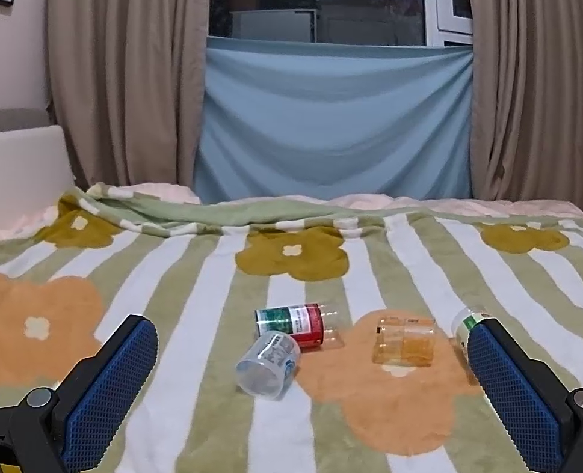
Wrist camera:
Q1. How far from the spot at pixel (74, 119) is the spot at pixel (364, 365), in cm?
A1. 119 centimeters

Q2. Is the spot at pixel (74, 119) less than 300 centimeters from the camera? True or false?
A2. True.

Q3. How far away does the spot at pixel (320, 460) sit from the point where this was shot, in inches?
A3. Approximately 13 inches.

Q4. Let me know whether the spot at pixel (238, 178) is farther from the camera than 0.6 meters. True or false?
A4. True.

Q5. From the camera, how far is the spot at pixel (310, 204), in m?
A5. Its depth is about 0.98 meters.

